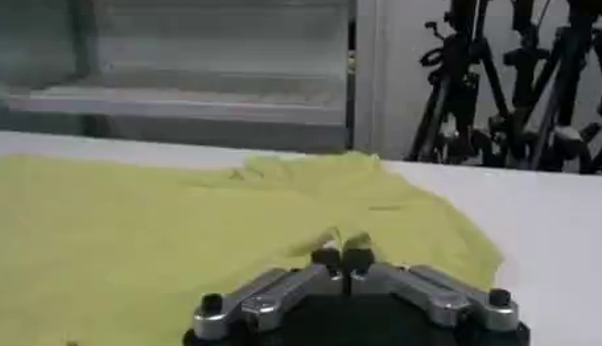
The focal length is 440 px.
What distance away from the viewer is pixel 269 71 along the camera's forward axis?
134.6cm

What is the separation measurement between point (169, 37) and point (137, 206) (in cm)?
110.7

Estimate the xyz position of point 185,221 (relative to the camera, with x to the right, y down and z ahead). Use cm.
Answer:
(-9.8, 4.1, 38.1)

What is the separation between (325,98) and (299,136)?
1.033ft

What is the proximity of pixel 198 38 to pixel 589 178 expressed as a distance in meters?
1.19

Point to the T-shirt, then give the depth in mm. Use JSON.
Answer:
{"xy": [102, 243], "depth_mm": 349}

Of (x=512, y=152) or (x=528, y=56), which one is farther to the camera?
(x=512, y=152)

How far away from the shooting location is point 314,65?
1.31 meters

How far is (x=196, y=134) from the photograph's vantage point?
1454 millimetres

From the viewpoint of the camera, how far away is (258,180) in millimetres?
454

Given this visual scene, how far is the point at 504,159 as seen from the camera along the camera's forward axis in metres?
1.06

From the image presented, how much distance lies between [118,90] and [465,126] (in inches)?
35.77

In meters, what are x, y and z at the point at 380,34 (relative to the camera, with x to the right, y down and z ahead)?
(0.244, -0.419, 1.308)

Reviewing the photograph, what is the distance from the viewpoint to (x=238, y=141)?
1.43 meters

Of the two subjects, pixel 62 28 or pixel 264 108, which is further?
pixel 62 28

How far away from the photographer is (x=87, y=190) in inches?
17.43

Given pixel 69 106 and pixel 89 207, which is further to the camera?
pixel 69 106

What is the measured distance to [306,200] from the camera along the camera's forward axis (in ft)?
1.34
